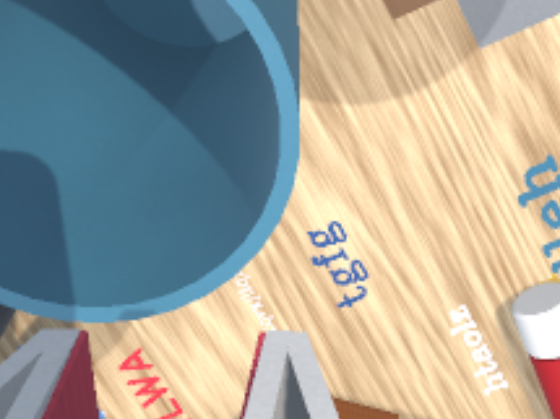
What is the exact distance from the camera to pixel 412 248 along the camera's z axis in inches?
12.77

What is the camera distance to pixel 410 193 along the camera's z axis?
31.8 cm

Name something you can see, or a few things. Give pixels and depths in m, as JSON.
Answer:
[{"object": "cup", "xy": [87, 84], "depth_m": 0.277}]

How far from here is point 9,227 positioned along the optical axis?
0.234 meters

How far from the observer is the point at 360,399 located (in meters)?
0.346
